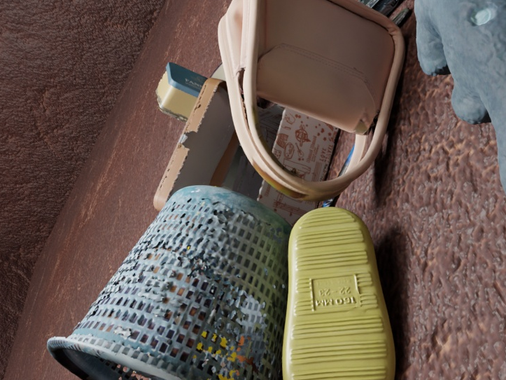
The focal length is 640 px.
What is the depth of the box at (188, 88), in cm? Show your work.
Edges: (160, 78), (223, 78)
True size ≈ 10.2 cm
Size in the image = 223 − 160 = 63 px
Distance = focal length × true size ÷ size in the image = 640 × 10.2 ÷ 63 = 103.6 cm
